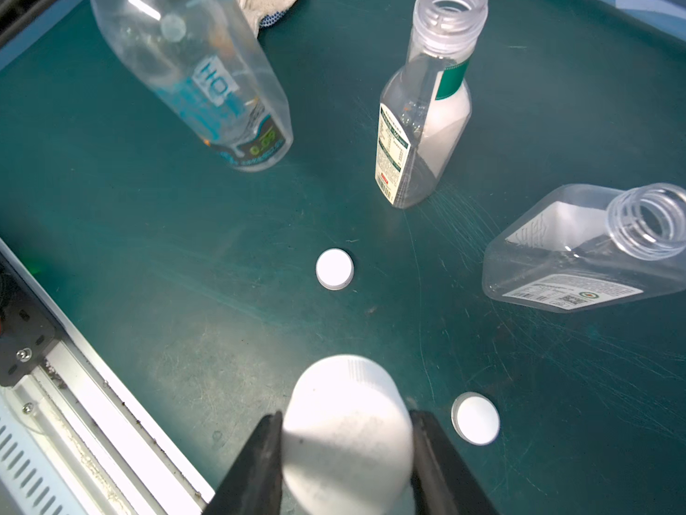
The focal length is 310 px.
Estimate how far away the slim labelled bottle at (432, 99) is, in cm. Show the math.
Real size ≈ 6.9 cm
Edges: (383, 91), (471, 106)
Size in the image = sqrt((471 - 383)^2 + (106 - 91)^2) = 89 px
Distance = focal length * real size / size in the image = 310 * 6.9 / 89 = 24.0 cm
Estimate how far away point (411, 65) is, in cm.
21.9
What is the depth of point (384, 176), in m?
0.327
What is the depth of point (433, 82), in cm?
21.5
